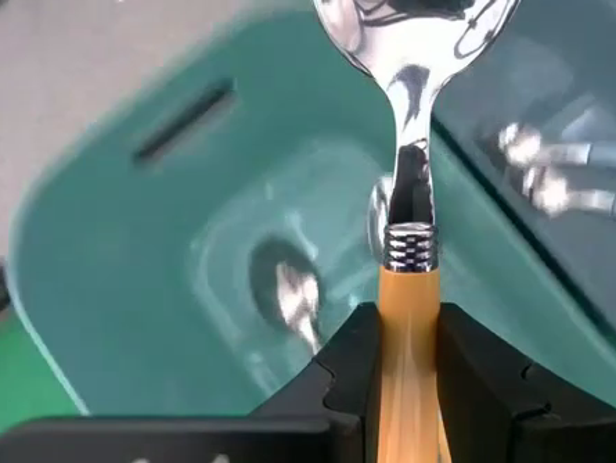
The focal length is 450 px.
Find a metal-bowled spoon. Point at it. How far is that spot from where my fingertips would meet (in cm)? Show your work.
Where the fingertips would meet: at (408, 331), depth ≈ 11.0 cm
Metal-bowled spoon: at (284, 279), depth ≈ 28.0 cm
Forward = object depth - fingertip depth = 28.0 - 11.0 = 17.0 cm
Right of the fingertips ≈ -6.1 cm
Down from the fingertips ≈ -0.3 cm
Straight-line distance = √(forward² + right² + down²) = √(17.0² + (-6.1)² + (-0.3)²) = 18.1 cm
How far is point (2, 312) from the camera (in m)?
0.298
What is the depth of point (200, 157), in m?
0.228
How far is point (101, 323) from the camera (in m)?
0.198
